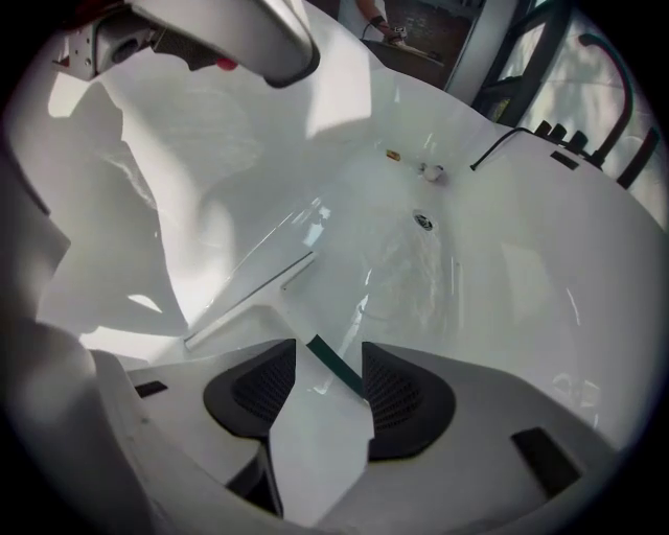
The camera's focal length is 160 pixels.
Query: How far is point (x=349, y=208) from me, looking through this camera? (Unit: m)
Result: Approx. 0.401 metres.
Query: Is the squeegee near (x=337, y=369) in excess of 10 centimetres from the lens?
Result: Yes.
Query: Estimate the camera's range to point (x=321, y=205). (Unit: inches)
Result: Approx. 15.0 inches.
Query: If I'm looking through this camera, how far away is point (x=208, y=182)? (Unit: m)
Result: Approx. 0.163 metres.
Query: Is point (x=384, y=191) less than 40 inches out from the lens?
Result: Yes.
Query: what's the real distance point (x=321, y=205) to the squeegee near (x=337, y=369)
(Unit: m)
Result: Approx. 0.353 metres.
